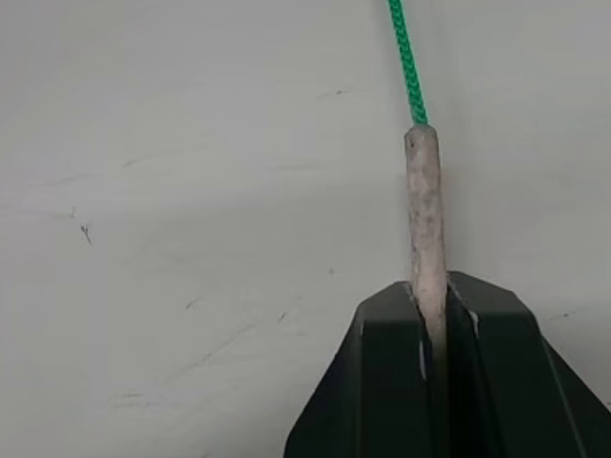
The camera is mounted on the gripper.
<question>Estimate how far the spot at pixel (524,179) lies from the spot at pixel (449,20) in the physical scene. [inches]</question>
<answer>1.3 in.</answer>
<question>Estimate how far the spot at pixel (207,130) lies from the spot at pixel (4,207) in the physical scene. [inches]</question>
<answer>1.5 in.</answer>
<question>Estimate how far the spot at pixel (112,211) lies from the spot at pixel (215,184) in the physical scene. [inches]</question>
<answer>0.7 in.</answer>
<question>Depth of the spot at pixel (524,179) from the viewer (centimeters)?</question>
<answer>10.6 cm.</answer>
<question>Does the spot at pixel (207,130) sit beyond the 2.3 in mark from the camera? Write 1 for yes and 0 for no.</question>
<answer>1</answer>
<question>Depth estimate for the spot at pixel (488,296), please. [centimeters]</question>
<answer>8.3 cm.</answer>
